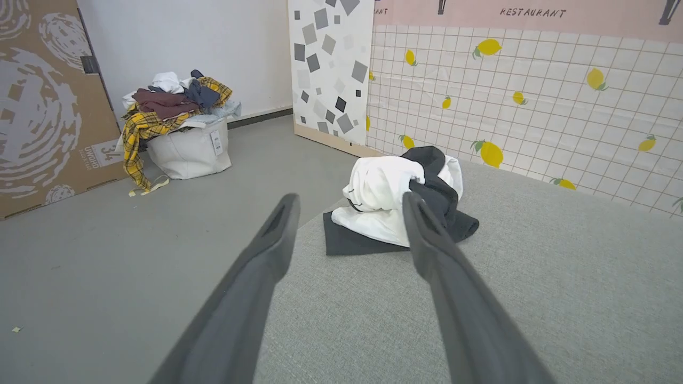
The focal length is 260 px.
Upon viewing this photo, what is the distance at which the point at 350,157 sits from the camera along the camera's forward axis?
1.472 meters

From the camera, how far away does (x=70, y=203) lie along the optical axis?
108.2 cm

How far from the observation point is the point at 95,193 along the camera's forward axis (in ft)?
3.761

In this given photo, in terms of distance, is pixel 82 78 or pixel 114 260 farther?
pixel 82 78

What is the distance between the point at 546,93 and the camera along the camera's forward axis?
0.823m

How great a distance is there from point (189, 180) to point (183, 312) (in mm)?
747

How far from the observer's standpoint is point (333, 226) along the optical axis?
0.357m

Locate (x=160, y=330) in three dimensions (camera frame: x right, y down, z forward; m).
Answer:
(-0.436, 0.367, 0.630)

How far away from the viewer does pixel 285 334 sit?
240 mm

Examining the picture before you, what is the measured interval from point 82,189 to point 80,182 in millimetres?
38

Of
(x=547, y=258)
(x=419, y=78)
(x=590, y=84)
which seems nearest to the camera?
(x=547, y=258)

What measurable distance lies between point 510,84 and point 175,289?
1.231 metres

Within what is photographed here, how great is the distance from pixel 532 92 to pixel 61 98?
1696mm

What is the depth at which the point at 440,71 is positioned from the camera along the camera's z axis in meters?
1.014

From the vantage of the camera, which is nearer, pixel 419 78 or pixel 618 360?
pixel 618 360

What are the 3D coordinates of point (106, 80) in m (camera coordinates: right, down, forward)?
(-1.129, -0.495, 1.249)

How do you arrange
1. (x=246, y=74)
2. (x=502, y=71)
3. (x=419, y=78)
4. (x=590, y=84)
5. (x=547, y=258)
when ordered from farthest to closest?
(x=246, y=74) → (x=419, y=78) → (x=502, y=71) → (x=590, y=84) → (x=547, y=258)

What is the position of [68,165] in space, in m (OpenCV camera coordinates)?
(-1.127, -0.068, 1.062)

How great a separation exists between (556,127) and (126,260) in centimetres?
145.5

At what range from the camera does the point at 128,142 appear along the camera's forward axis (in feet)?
3.380

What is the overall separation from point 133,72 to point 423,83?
4.691 feet

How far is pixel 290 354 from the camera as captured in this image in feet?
0.729

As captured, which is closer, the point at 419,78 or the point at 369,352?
the point at 369,352
